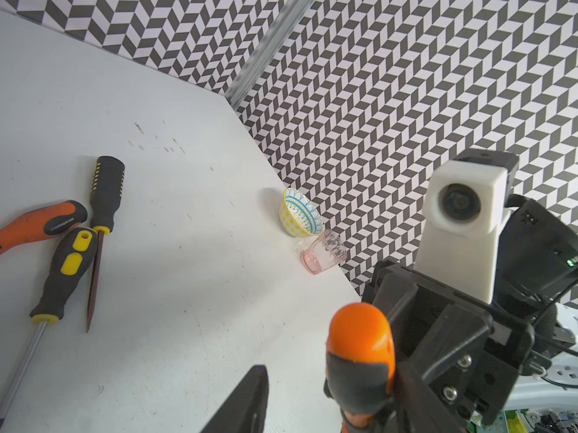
Question: Break down the path from the hand to the orange screwdriver @ (x=360, y=357) into its three gripper-frame parts.
Answer: right 1.3 centimetres, up 2.1 centimetres and back 1.2 centimetres

Question: I need to line up with the yellow-handled screwdriver @ (x=73, y=256). How far sideways?
Answer: left 22.1 centimetres

Question: Is the yellow-handled screwdriver @ (x=73, y=256) beyond where the jaws end up after a 6 centimetres advance along their pointing direction?
Answer: yes

